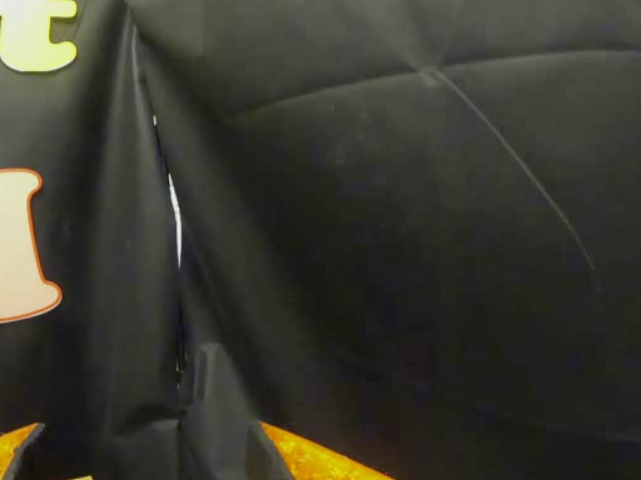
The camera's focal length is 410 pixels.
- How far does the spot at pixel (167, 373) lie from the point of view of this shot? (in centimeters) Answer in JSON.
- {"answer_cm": 70.4}
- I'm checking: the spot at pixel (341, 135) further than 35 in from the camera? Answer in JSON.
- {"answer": false}
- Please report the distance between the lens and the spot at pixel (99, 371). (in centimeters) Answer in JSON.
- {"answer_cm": 63.4}
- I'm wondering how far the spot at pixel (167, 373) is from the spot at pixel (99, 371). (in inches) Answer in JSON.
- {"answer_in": 5.3}
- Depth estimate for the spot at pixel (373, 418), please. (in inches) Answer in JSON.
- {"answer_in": 18.7}
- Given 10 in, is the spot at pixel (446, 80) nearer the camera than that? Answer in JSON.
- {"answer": false}
